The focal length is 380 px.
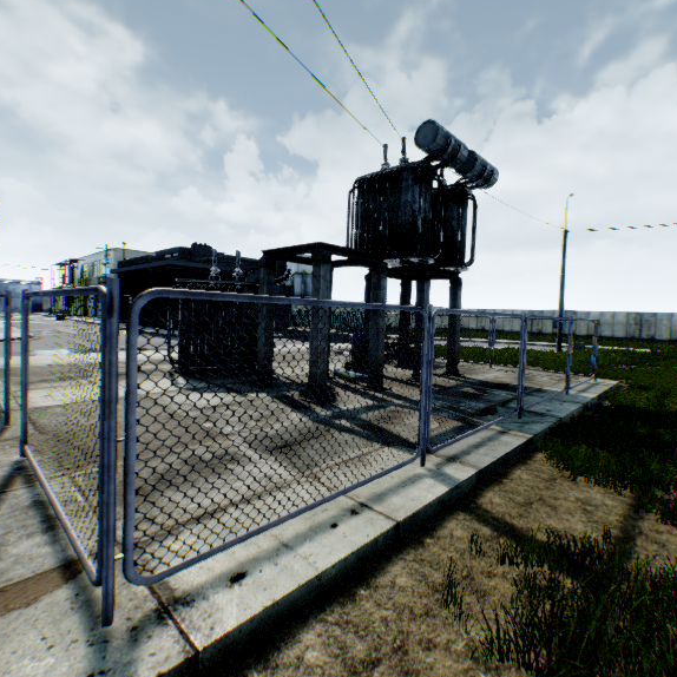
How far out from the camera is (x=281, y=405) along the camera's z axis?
8381 millimetres

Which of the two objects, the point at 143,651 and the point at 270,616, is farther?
the point at 270,616

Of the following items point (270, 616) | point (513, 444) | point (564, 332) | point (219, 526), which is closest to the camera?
point (270, 616)

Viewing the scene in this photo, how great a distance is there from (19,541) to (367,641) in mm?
3033

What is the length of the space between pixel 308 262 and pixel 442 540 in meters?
8.72

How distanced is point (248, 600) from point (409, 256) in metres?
9.84

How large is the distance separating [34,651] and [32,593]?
0.58 meters

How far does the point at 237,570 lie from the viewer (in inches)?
121

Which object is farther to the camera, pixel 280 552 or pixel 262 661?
pixel 280 552

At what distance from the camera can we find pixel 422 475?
4908mm

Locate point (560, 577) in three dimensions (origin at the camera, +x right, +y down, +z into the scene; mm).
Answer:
(1952, 2081, 3312)

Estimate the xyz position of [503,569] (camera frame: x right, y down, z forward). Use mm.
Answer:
(1482, 2057, 3407)

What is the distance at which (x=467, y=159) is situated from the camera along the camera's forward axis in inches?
473

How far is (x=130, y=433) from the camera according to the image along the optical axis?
2.53 meters

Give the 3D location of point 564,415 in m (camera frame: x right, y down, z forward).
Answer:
(4.98, 1.68, 8.19)

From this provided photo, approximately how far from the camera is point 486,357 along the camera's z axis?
19.0 metres

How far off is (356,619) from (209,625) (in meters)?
1.03

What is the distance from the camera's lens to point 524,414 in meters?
8.19

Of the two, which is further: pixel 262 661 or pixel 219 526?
pixel 219 526

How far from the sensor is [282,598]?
9.23ft

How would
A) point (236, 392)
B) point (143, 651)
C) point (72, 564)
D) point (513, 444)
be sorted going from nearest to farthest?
point (143, 651), point (72, 564), point (513, 444), point (236, 392)

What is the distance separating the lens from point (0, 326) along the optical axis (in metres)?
31.5

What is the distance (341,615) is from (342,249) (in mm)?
7572
